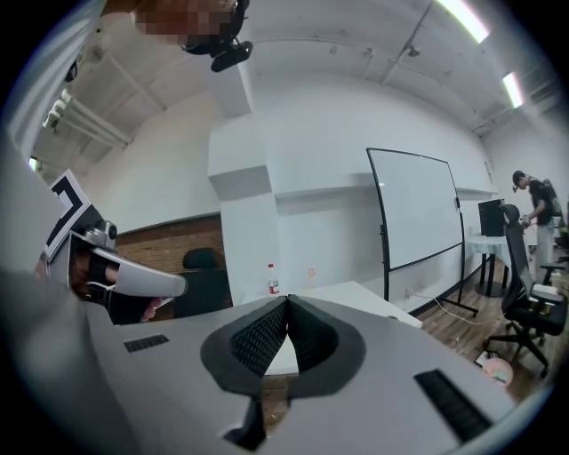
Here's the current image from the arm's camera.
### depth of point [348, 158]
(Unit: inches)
Approximately 38.1 inches.

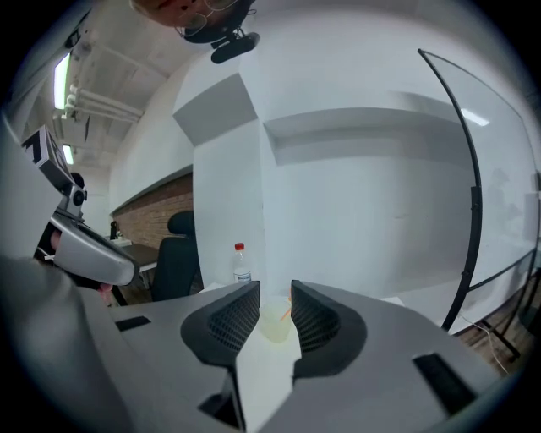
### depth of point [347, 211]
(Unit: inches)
Approximately 19.8 inches.

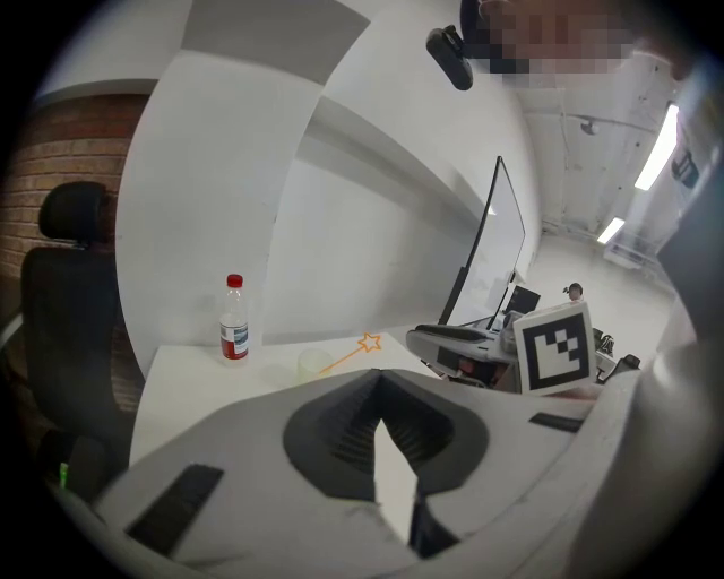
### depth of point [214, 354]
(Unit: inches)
Approximately 12.7 inches.

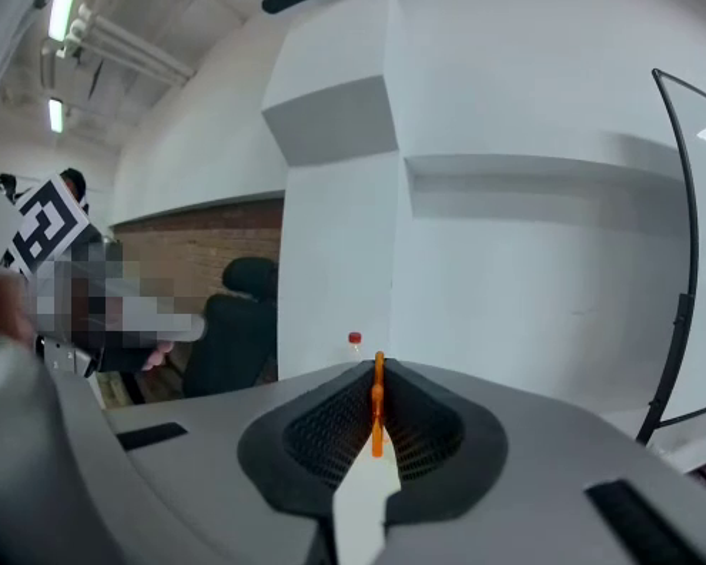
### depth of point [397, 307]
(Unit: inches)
Approximately 22.9 inches.

